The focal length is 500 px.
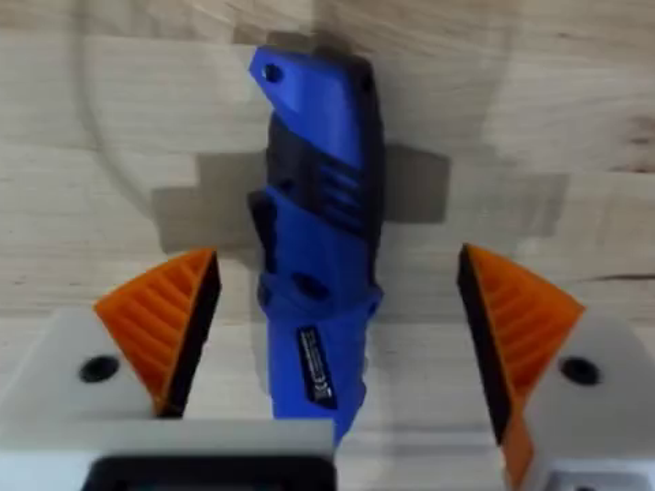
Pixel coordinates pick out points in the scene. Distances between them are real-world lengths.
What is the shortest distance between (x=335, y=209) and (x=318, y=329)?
0.183 ft

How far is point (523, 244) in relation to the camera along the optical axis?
0.25 m

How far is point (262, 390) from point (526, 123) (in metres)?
0.20

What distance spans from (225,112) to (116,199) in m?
0.07

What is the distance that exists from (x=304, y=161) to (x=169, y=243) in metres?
0.09

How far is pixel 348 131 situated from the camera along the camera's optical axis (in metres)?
0.18

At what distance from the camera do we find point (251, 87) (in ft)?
0.67

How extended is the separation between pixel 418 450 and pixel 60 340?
0.25m

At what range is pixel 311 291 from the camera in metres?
0.21

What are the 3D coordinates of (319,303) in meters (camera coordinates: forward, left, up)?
(0.209, 0.003, -0.024)

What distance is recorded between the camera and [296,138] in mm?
181

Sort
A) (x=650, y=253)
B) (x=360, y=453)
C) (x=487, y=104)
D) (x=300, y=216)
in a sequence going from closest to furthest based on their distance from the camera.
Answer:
1. (x=300, y=216)
2. (x=487, y=104)
3. (x=650, y=253)
4. (x=360, y=453)

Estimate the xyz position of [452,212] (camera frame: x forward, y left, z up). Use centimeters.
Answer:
(23.9, -6.0, 1.6)

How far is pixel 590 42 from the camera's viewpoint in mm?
205

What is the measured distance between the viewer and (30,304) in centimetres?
24.8

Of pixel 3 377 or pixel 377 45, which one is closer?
pixel 377 45

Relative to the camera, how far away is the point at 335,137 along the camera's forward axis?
0.589ft

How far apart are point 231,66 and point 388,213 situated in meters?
0.10

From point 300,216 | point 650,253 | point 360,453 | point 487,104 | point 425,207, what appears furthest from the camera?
point 360,453

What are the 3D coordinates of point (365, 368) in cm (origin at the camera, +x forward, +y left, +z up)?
(28.6, -2.1, -7.1)

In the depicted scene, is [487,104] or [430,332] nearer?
[487,104]

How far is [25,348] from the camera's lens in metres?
0.26
